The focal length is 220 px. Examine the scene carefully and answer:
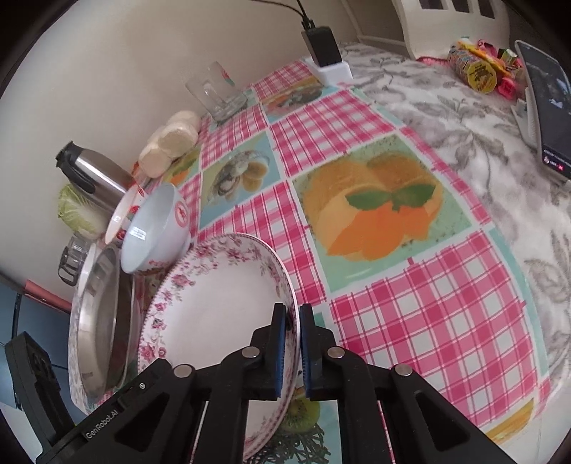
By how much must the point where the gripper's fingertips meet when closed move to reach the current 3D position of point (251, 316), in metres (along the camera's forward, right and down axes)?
(0.020, -0.028, 0.009)

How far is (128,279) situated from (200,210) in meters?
0.13

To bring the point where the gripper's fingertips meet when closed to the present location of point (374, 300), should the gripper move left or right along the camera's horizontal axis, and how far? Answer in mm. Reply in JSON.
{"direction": "right", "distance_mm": 51}

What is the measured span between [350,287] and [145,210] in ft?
0.86

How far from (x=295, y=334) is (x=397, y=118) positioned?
0.22 meters

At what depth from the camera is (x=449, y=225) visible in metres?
0.12

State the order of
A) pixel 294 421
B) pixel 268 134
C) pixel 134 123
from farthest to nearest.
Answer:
1. pixel 134 123
2. pixel 268 134
3. pixel 294 421

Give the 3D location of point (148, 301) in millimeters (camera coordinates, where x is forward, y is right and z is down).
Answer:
(240, -184, 65)

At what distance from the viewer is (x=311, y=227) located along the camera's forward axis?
170 mm

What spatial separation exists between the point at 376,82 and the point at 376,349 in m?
0.31

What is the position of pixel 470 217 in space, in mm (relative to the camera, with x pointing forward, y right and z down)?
(112, 126, -24)

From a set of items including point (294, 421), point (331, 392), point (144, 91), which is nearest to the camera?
point (331, 392)

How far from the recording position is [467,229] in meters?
0.11

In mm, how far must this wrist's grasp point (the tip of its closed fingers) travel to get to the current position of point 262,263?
43

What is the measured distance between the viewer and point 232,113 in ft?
1.19

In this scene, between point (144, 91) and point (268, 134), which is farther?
point (144, 91)

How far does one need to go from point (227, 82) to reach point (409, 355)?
47.7 centimetres

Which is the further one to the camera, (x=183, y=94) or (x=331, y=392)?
(x=183, y=94)

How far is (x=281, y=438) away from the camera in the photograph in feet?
0.36

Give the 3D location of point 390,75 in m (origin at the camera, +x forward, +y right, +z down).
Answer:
(0.212, 0.145, -0.252)

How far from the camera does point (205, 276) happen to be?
0.618 ft

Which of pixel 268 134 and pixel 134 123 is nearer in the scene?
pixel 268 134

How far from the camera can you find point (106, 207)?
430mm

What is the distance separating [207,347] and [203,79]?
421mm

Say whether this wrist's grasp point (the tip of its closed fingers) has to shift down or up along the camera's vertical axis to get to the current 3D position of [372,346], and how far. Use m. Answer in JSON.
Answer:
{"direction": "down", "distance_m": 0.020}

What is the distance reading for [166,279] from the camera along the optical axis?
0.630 ft

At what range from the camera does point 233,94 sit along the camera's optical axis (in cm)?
33.5
